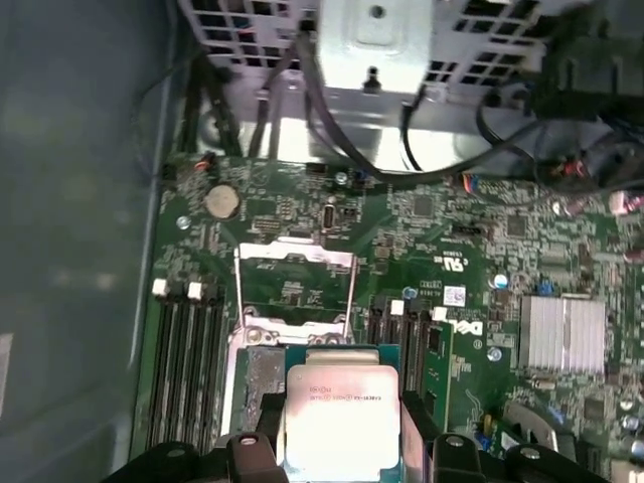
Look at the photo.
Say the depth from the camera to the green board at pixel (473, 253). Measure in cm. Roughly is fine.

About 24cm.

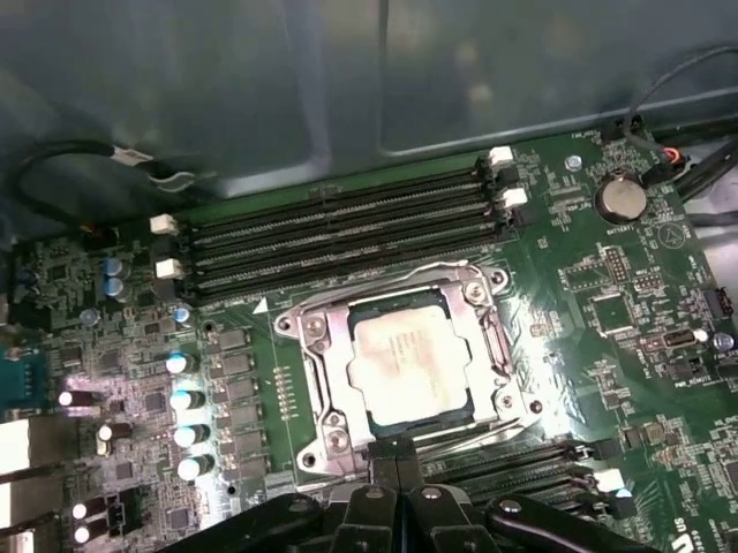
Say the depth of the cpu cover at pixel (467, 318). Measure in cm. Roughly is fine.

About 19cm.

